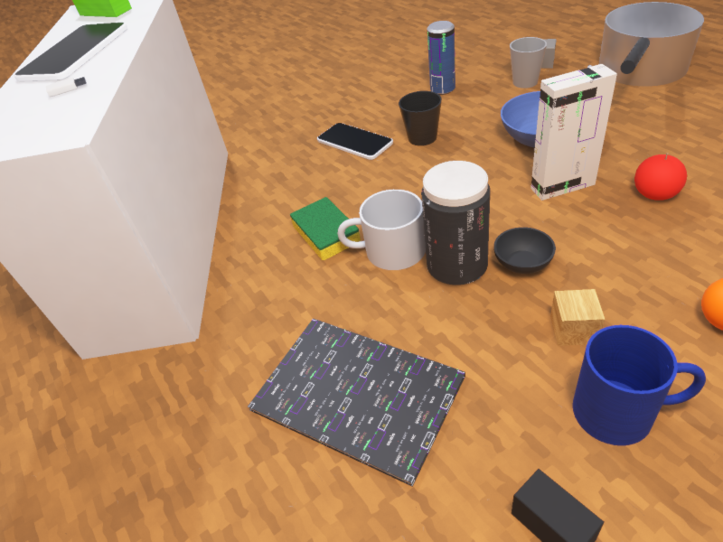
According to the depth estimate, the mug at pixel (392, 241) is 29.6in from the camera.
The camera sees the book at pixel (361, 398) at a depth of 25.0in.
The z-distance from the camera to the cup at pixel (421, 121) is 38.1in.
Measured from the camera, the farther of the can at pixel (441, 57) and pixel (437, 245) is the can at pixel (441, 57).
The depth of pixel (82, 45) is 28.2in.
